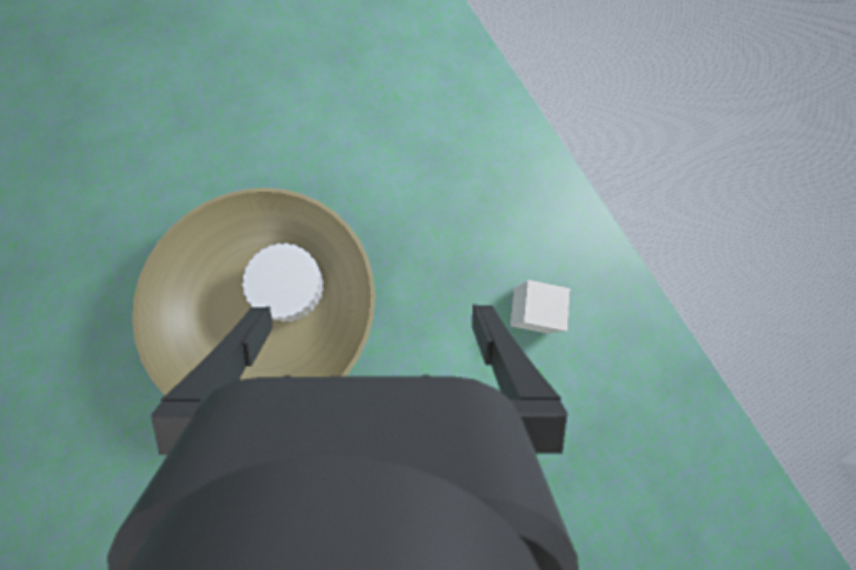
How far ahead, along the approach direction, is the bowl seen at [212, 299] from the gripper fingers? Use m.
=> Looks like 0.144 m.
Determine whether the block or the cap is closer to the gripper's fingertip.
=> The cap is closer.
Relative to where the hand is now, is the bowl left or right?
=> Left, I think.
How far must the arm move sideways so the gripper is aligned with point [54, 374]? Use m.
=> 0.238 m left or so.
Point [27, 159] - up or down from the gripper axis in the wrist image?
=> Camera frame says up.
